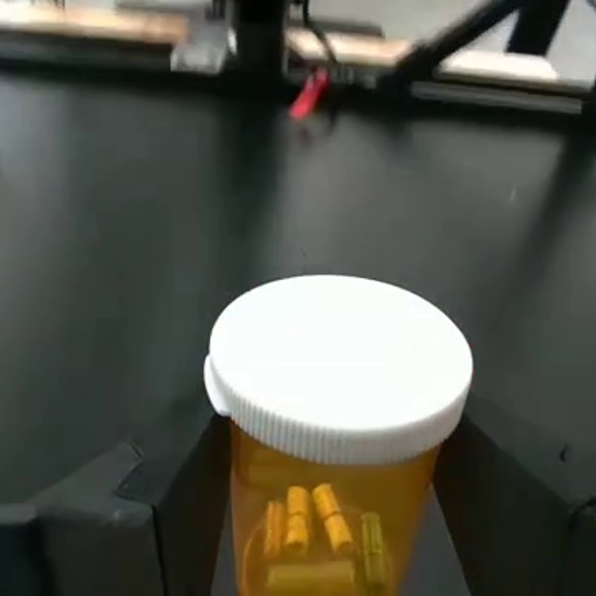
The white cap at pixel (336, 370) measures 0.041 metres across.
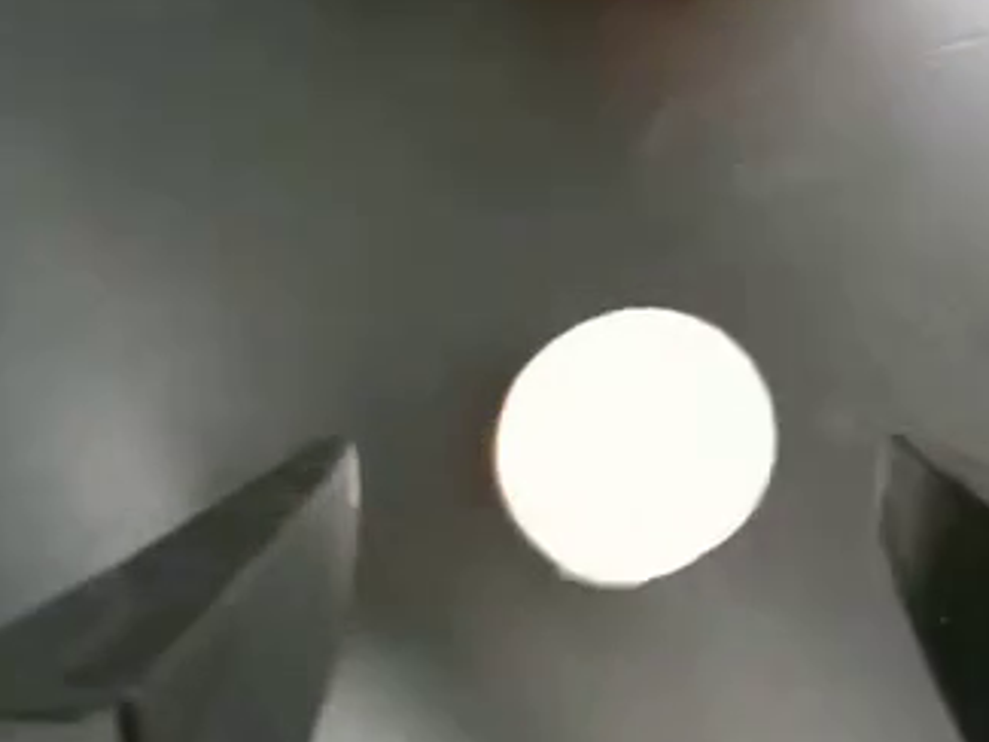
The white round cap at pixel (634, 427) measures 0.049 metres across.
